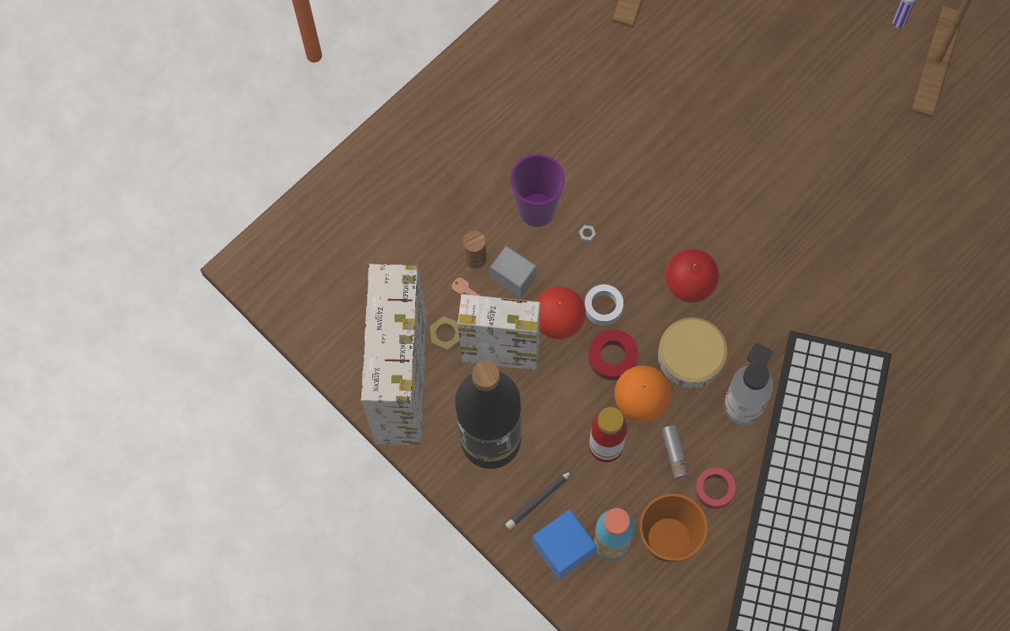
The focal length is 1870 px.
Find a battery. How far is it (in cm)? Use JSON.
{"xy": [675, 452], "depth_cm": 231.4}
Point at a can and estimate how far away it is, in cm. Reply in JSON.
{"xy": [692, 352], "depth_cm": 233.6}
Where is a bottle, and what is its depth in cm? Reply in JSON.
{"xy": [613, 534], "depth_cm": 217.1}
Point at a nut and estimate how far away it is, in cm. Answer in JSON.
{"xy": [440, 326], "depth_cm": 237.1}
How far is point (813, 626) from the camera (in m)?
2.249
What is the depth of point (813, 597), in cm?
225.9
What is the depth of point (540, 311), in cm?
233.5
